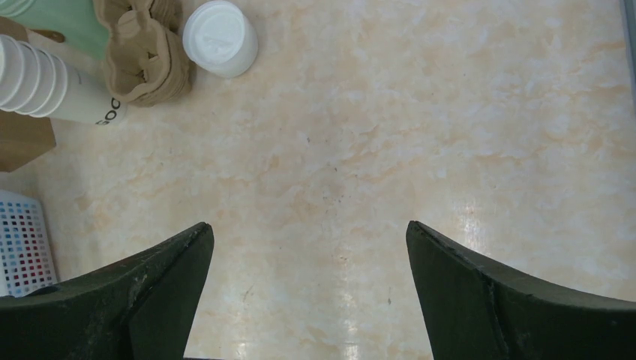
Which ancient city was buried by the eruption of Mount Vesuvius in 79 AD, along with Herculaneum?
Pompeii
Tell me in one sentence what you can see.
I see a beige marbled surface between two dark gripper fingers, with stacked white cups, a brown molded cup carrier, a small white lidded tub and part of a white perforated basket on the left.
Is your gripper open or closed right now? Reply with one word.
Open
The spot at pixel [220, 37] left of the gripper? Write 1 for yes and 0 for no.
1
